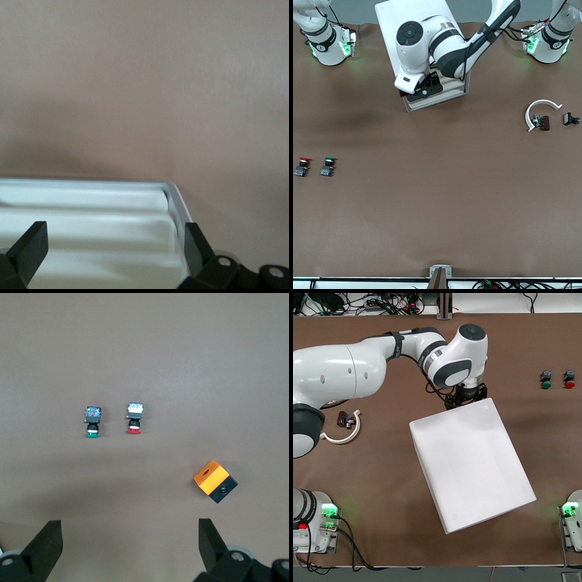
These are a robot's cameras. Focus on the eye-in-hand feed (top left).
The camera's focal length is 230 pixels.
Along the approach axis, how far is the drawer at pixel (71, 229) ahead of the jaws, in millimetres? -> Looking down the gripper's axis, the fingertips are behind the drawer at pixel (71, 229) by 84 mm.
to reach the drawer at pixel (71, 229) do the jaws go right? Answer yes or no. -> no
